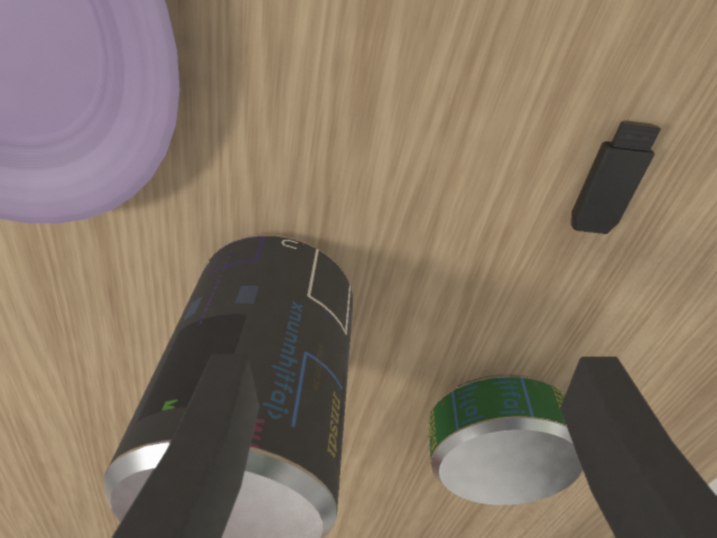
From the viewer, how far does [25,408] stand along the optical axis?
12.11 inches

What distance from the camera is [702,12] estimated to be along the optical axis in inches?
6.14

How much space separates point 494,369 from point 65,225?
227mm

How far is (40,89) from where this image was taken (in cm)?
17.6

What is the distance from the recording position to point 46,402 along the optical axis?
0.303m

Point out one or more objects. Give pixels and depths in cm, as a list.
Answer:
- plug [614, 177]: 18.5 cm
- can [294, 378]: 15.7 cm

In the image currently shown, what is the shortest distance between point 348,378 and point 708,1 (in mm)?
225

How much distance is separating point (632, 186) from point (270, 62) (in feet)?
0.475

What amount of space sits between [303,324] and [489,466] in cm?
15.3

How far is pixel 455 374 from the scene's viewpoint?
10.63 inches

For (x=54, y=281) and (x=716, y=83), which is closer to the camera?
(x=716, y=83)

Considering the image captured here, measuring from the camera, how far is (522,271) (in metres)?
0.224

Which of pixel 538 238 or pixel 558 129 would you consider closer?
pixel 558 129

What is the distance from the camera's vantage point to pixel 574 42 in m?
0.163

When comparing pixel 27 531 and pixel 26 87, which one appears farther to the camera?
pixel 27 531

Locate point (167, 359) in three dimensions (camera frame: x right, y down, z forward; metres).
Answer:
(-0.066, 0.031, 0.167)

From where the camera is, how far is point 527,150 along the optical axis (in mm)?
187

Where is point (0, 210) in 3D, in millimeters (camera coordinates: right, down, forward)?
(-145, -24, 195)
